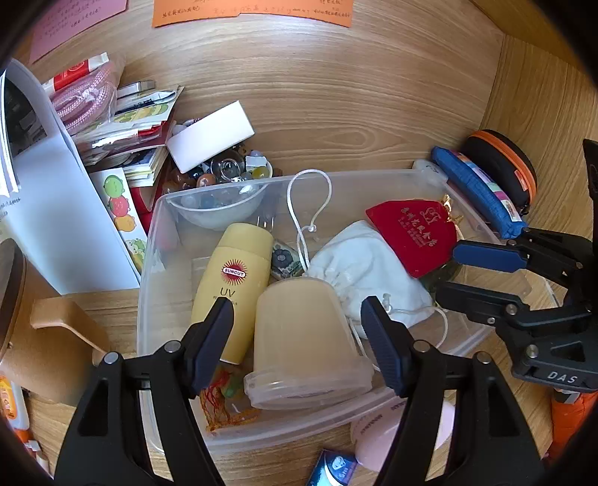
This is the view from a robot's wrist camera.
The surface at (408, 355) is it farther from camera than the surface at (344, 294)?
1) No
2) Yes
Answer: 1)
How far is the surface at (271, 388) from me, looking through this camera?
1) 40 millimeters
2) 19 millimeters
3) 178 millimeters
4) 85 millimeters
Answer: 4)
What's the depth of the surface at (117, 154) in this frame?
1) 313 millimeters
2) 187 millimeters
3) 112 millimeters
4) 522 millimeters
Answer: 3)
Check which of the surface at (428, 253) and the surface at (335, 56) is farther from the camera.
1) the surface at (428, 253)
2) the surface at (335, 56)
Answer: 2)
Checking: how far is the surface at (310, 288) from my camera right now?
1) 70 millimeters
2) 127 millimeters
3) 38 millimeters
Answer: 2)
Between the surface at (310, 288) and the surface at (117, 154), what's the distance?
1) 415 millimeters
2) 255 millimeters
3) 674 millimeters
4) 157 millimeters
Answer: 4)
